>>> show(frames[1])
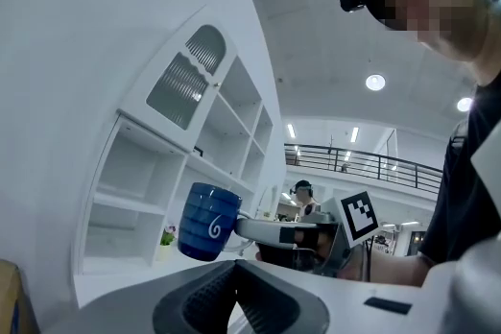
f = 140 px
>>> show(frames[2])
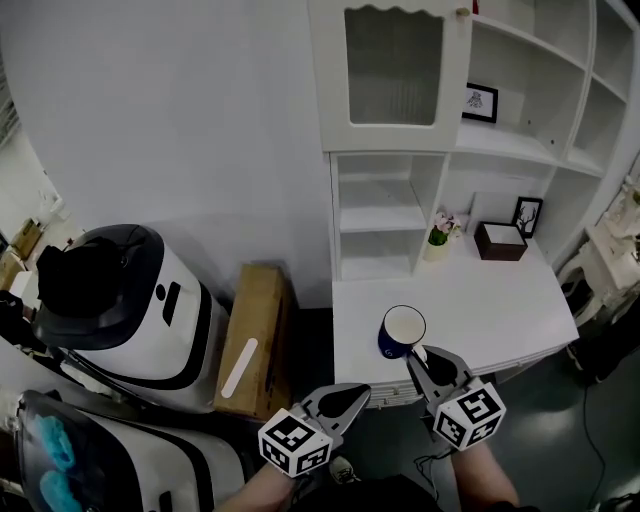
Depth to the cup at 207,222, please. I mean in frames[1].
0.17 metres
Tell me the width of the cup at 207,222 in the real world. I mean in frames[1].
0.07 metres
